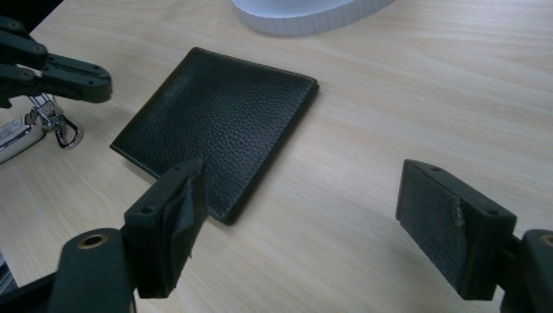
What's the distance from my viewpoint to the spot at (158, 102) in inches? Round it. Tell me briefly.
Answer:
The depth of the spot at (158, 102) is 8 inches.
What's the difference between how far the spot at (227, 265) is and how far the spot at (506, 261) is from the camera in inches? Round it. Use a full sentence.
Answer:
The depth gap between the spot at (506, 261) and the farther spot at (227, 265) is 3 inches.
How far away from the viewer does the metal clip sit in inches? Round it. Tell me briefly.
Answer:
The depth of the metal clip is 11 inches.
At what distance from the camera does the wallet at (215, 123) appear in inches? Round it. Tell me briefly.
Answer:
The wallet at (215, 123) sits 7 inches from the camera.
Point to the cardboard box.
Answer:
There isn't a cardboard box in this view.
